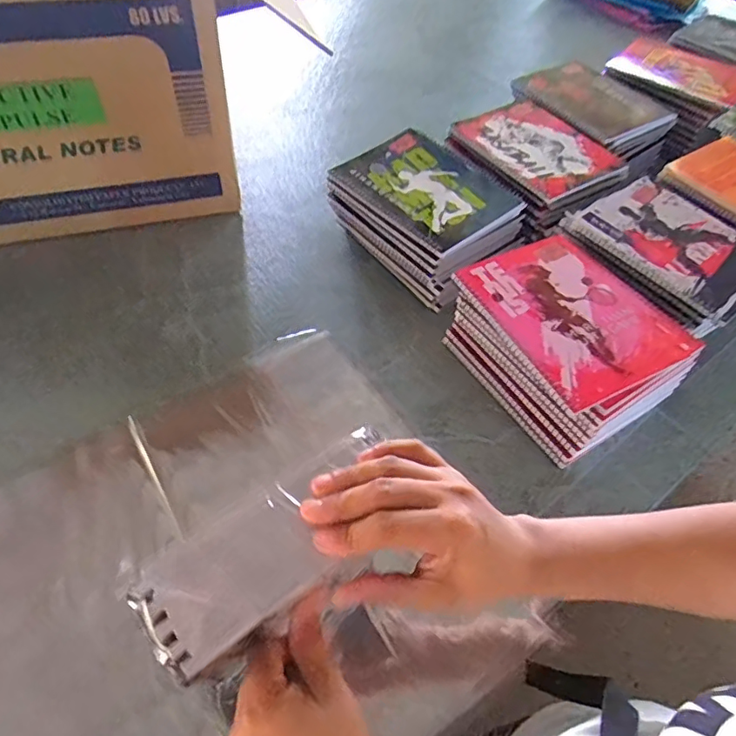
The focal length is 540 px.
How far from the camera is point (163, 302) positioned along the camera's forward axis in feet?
2.166

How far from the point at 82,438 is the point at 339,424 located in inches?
10.27

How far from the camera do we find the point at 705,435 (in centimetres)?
61.0

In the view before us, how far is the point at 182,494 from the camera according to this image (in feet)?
1.706

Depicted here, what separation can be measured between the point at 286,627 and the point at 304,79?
995 mm

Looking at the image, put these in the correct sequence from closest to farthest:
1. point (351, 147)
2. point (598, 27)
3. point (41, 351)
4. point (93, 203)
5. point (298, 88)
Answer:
point (41, 351) → point (93, 203) → point (351, 147) → point (298, 88) → point (598, 27)

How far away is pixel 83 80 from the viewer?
1.949 feet

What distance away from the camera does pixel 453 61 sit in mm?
1101

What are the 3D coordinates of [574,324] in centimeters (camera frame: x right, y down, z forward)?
(20.5, -4.4, 54.0)

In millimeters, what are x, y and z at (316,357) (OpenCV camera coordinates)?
(-59, -12, 618)

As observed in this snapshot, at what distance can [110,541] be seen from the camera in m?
0.518

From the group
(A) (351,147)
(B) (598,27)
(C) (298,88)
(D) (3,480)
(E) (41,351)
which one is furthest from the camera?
(B) (598,27)

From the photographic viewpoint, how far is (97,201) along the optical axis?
0.704 m

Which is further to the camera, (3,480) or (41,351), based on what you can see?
(41,351)

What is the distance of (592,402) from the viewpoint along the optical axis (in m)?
0.490

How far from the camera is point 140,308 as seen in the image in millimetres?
650

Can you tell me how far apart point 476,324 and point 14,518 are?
1.606ft

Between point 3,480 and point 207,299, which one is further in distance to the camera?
point 207,299

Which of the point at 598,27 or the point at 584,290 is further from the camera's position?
the point at 598,27

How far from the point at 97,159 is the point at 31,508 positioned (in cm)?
41.4

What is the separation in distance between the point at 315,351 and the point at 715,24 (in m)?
1.161

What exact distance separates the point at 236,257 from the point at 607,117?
2.087 ft

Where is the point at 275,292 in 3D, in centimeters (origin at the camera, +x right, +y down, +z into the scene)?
(-11.6, -9.4, 68.2)
